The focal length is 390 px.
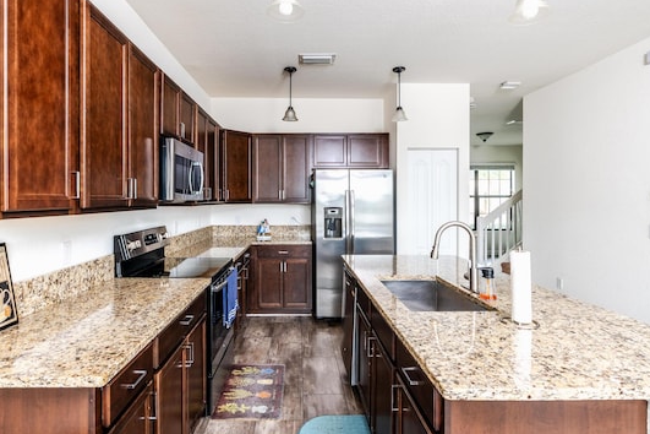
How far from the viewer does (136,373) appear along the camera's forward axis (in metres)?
1.37

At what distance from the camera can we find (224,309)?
2836 millimetres

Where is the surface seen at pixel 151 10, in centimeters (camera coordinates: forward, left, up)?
(268, 123, 146)

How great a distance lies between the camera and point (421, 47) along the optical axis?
347 cm

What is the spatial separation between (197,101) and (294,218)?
190cm

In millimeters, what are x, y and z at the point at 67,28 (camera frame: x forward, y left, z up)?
(1392, 955, 697)

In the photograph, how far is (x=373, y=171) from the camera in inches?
176

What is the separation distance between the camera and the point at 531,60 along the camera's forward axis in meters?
3.87

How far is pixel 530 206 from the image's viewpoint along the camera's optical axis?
16.7 ft

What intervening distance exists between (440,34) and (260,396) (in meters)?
3.10

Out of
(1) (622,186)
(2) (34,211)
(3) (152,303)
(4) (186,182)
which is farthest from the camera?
(1) (622,186)

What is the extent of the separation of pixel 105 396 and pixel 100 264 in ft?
4.32

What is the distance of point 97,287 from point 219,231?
9.68ft

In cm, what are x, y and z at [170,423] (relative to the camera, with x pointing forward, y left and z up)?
(174, 69, -92)

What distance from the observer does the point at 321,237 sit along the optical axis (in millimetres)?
4523

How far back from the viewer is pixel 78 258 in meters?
2.08

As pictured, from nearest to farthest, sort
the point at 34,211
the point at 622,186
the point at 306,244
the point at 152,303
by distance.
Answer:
1. the point at 34,211
2. the point at 152,303
3. the point at 622,186
4. the point at 306,244

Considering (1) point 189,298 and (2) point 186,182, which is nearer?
(1) point 189,298

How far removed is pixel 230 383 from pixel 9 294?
181cm

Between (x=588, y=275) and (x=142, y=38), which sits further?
(x=588, y=275)

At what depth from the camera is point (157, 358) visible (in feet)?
5.14

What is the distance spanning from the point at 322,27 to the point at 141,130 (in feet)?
5.49

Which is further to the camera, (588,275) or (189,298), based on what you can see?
(588,275)
